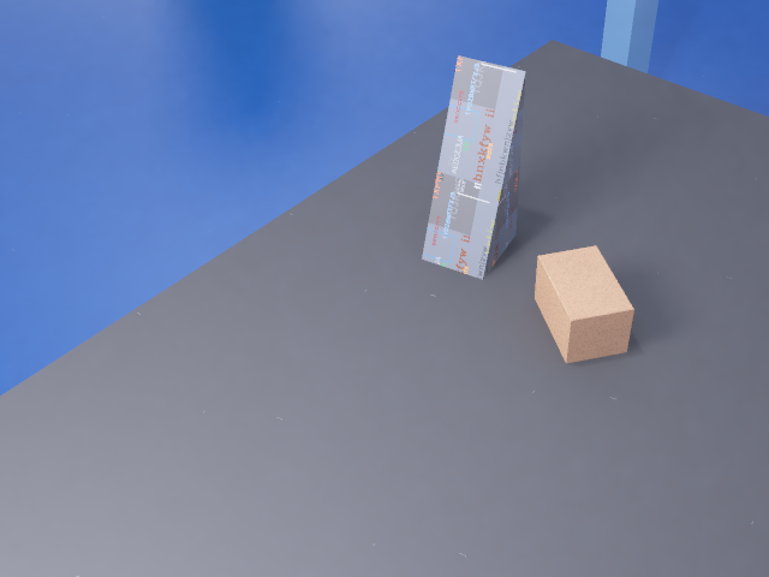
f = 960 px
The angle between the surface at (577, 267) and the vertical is 90°.
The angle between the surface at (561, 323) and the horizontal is 90°.
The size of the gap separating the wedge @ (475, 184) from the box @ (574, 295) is 5 centimeters.
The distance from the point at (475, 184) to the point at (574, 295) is 14 centimeters.
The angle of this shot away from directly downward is 48°.
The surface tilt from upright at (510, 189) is 0°.
